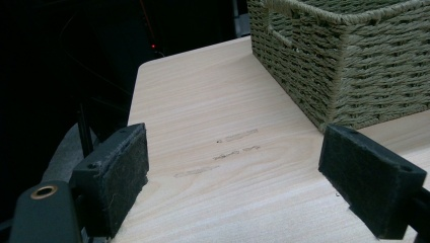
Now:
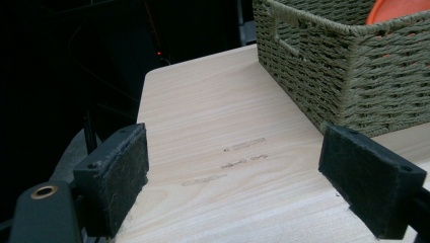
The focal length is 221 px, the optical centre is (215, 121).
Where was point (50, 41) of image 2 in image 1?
[40, 32]
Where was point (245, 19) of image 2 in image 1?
[241, 12]
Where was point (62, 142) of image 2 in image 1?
[55, 136]
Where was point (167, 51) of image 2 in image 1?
[162, 43]
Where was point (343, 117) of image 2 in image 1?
[334, 108]
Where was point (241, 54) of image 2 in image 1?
[236, 46]
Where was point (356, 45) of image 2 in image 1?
[347, 34]
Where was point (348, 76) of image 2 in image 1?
[339, 66]
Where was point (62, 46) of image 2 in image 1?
[53, 38]
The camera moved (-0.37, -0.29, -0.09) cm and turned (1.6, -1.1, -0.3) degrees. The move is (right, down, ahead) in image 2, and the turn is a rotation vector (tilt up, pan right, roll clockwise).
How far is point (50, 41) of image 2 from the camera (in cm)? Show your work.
Same point in image 1: (40, 32)
Lens distortion: small
Corrected for the turn = (40, 32) rotated by (-1.6, 1.1, 0.3) degrees = (49, 39)
Parallax in y = 39 - 41 = -2 px, too small to triangulate
Estimated depth ~ 89.5 cm
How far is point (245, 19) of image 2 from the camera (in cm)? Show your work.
Same point in image 1: (241, 12)
Lens distortion: small
Corrected for the turn = (241, 12) rotated by (-1.6, 1.1, 0.3) degrees = (245, 19)
Parallax in x = 245 - 245 = 0 px, too small to triangulate
Estimated depth ~ 153.0 cm
